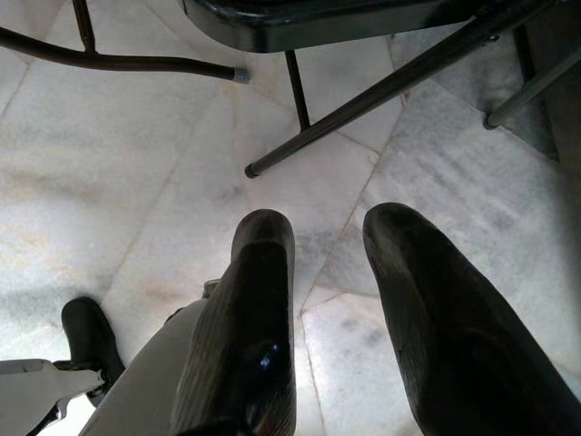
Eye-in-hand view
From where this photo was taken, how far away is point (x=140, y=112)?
About 65.3 centimetres from the camera.
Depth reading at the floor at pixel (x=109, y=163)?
That's 65.0 centimetres.
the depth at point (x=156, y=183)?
65.4 centimetres from the camera.
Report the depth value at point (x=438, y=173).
Maybe 66.4 centimetres.
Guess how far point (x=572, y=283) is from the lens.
Estimated at 66.5 centimetres.
